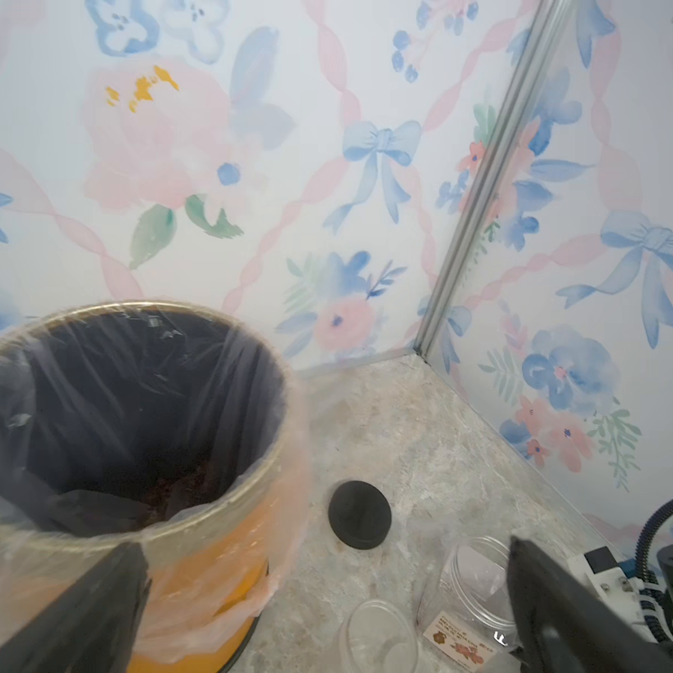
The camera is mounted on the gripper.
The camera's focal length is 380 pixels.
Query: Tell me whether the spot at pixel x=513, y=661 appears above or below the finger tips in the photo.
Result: below
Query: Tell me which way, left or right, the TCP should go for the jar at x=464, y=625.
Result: right
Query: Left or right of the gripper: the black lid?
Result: right
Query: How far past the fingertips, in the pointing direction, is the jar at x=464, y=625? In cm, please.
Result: 16.6 centimetres
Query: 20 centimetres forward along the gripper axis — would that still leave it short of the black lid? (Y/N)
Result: Y
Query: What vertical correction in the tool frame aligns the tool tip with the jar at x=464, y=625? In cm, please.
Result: down by 34.0 centimetres
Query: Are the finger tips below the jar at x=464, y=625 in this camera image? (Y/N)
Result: N
